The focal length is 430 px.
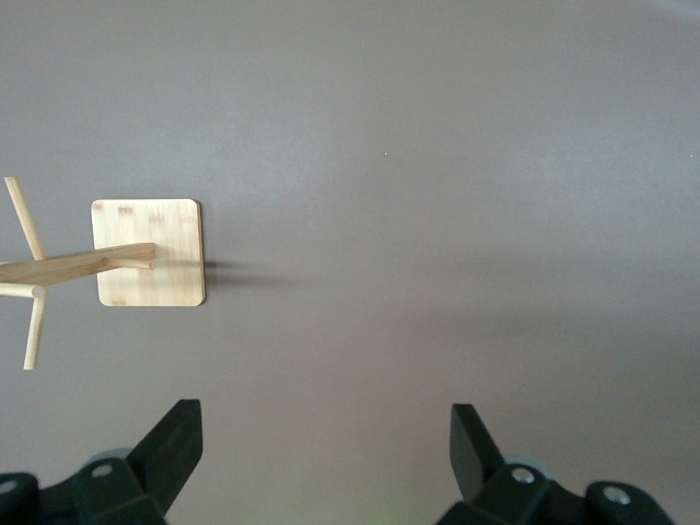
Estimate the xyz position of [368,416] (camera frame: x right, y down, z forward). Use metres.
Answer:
(0.023, 0.234, 0.665)

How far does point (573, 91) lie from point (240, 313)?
1.903 feet

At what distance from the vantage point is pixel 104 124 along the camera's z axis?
2.009ft

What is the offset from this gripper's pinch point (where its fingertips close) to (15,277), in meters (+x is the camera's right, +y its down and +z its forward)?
(-0.288, -0.053, 0.206)

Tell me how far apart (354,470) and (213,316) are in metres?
0.334

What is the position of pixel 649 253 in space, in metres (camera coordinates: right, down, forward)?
(0.436, -0.021, 0.619)

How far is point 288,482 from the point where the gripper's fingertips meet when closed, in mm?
604

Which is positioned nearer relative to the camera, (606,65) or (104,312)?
(606,65)

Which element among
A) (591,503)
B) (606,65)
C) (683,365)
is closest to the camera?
(591,503)

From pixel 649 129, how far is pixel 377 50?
39.9cm

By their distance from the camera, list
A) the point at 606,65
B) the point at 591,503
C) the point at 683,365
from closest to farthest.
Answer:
1. the point at 591,503
2. the point at 606,65
3. the point at 683,365

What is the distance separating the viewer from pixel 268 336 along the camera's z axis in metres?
0.651

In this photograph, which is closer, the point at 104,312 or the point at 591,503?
the point at 591,503

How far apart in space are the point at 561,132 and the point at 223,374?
0.618 m

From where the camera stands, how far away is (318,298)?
0.641 m

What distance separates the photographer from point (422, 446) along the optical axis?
26.38 inches

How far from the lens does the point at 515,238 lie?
0.621 metres

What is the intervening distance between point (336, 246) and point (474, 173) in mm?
226

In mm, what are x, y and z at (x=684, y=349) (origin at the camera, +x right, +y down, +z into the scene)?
(502, 125, 638)

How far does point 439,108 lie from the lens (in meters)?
0.597

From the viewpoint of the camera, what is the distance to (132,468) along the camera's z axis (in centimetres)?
11.3

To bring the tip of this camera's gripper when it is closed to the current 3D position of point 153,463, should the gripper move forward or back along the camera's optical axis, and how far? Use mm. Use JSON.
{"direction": "back", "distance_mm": 48}

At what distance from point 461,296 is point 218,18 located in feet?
1.735

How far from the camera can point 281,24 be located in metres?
0.587

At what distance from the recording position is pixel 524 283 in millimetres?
630

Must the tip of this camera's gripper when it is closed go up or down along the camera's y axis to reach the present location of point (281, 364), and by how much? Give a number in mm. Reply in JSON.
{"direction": "down", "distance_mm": 89}
